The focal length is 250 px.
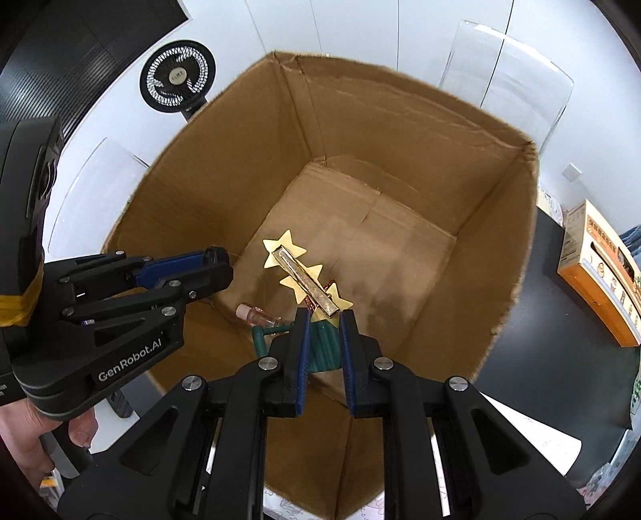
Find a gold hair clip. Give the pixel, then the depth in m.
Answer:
(303, 277), 0.124 m

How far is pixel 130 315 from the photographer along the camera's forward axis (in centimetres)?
8.1

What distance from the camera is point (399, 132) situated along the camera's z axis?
229mm

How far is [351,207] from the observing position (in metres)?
0.35

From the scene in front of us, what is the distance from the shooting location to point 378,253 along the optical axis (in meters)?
0.33

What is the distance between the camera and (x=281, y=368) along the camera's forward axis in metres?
0.07

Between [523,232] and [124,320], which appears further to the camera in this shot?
[523,232]

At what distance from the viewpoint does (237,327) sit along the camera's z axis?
1.082 feet

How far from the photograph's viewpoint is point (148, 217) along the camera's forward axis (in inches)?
7.57

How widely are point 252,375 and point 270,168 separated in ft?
0.97

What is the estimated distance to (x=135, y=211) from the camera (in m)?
0.18

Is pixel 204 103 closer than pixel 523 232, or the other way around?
pixel 523 232

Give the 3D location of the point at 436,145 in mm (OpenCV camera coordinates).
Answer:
(114, -108, 210)

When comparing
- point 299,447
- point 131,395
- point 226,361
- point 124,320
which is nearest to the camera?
point 124,320

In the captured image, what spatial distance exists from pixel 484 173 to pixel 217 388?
0.26 meters

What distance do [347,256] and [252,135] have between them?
0.20 metres

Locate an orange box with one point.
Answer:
(600, 275)

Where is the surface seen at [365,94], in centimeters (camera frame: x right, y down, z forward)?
(4.3, -15.9, 20.8)

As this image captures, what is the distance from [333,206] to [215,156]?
0.608 ft

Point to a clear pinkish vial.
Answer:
[257, 317]
